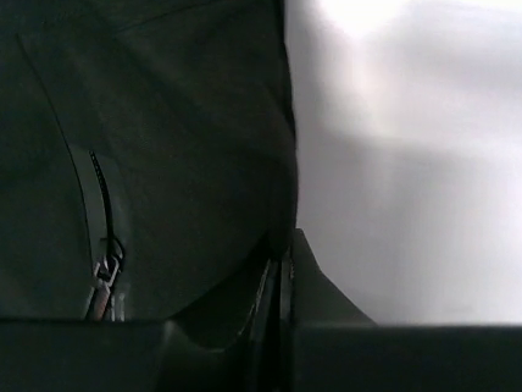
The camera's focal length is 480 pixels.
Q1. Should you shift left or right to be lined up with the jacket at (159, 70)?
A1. It's left for the jacket at (159, 70).

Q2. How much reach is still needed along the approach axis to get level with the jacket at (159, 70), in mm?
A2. 48 mm in the pointing direction.

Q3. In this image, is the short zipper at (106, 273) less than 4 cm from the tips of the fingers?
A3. No

